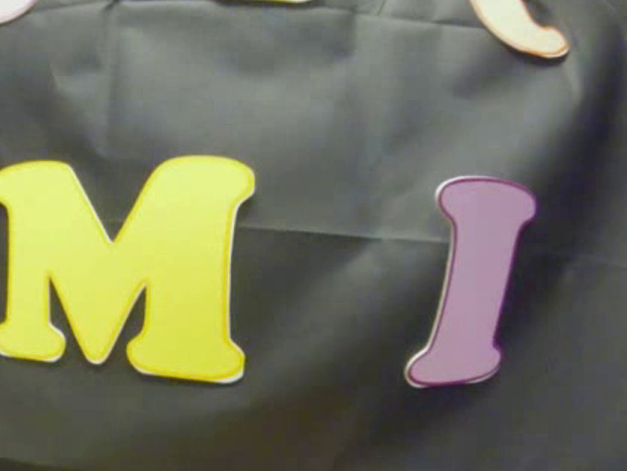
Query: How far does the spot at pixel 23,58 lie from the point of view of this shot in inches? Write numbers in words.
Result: twenty-four inches
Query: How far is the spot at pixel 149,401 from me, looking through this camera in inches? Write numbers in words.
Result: twenty-one inches
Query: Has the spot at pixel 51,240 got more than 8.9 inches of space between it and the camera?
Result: yes
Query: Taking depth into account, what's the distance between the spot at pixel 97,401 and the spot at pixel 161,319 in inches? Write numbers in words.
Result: six inches
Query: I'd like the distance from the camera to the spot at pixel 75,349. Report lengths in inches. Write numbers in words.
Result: twenty-one inches
